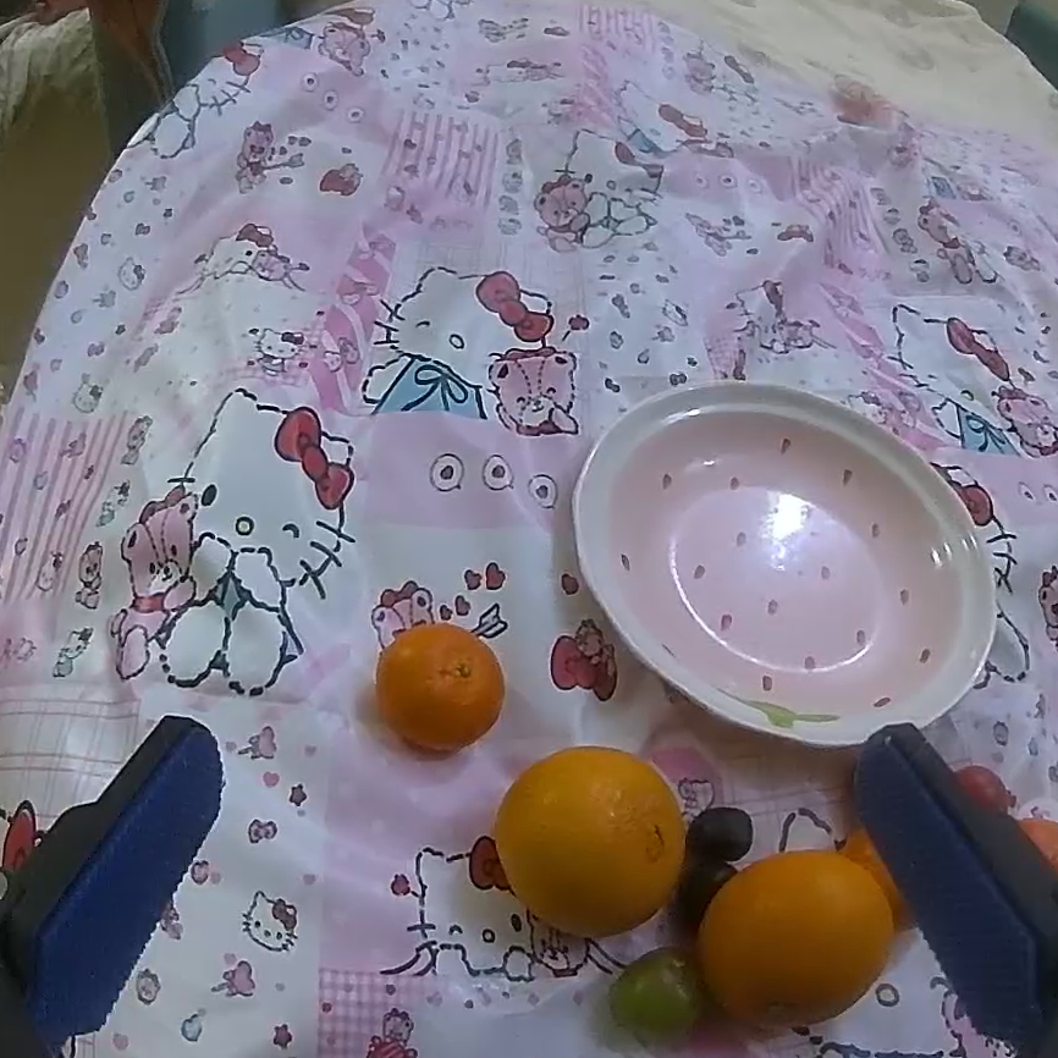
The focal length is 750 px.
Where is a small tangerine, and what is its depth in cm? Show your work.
Position in the image: (437, 684)
Endpoints: (439, 623), (439, 755)
Size in pixels = 755 - 623 = 132 px
Actual size ≈ 4.6 cm
Depth = focal length * actual size / size in pixels = 750 * 4.6 / 132 = 26.1 cm
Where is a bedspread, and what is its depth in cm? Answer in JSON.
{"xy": [655, 279], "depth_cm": 43.3}
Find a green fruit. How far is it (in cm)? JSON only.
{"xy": [655, 996], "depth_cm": 19.3}
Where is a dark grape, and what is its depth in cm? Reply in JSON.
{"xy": [718, 835], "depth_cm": 23.9}
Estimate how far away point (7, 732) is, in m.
0.23
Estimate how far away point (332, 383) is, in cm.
34.1
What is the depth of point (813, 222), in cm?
51.0
